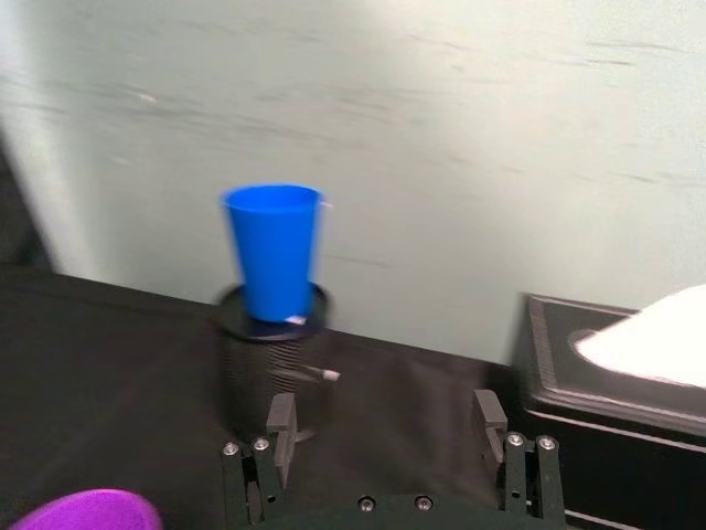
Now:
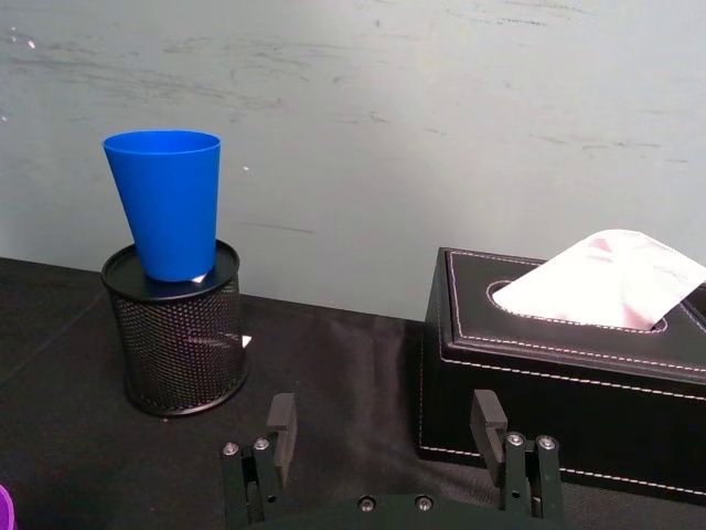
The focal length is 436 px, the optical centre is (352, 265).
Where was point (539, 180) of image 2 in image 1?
[627, 219]
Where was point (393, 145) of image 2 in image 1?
[471, 183]
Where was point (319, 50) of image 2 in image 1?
[400, 95]
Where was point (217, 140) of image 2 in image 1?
[317, 194]
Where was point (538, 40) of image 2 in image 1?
[626, 79]
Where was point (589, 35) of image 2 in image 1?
[684, 72]
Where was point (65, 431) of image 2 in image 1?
[173, 450]
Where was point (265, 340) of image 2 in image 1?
[347, 375]
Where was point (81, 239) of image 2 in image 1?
[176, 266]
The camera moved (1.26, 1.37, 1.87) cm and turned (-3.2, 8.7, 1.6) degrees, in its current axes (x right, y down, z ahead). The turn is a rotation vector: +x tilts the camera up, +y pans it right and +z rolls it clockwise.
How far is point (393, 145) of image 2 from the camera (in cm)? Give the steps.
In image 1: (471, 183)
Lens distortion: small
With the camera's turn undone = (471, 183) rotated by (3.2, -8.7, -1.6) degrees = (401, 158)
Parallax in y = 158 - 145 = 13 px
Pixels from centre = 158 - 265 = -107 px
Depth = (focal length × move down - pixels from centre × move ahead) / parallax = (436 × 1.37 - (-107) × 1.87) / 13 = (597.32 - (-200.09)) / 13 = 797.41 / 13 = 61.3 cm
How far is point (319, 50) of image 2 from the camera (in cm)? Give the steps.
In image 1: (400, 95)
Lens distortion: small
With the camera's turn undone = (400, 95) rotated by (3.2, -8.7, -1.6) degrees = (329, 67)
Parallax in y = 67 - 50 = 17 px
Pixels from centre = 67 - 265 = -198 px
Depth = (focal length × move down - pixels from centre × move ahead) / parallax = (436 × 1.37 - (-198) × 1.87) / 17 = (597.32 - (-370.26)) / 17 = 967.58 / 17 = 56.9 cm
